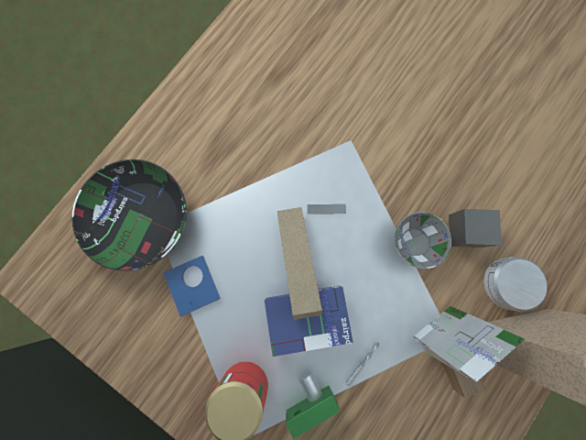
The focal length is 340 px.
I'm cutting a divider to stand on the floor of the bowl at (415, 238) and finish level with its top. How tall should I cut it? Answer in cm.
3.8
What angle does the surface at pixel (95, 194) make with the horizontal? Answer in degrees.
56
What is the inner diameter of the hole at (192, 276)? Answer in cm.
3.4
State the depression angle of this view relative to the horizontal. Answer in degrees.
81
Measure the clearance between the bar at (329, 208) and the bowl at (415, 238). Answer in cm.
8.8
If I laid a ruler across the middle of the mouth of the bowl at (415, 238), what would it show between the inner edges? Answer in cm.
8.6
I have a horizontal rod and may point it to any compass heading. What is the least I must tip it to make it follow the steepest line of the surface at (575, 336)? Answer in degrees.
90
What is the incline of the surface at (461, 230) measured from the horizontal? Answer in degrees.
89
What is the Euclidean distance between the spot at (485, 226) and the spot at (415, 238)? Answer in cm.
10.6
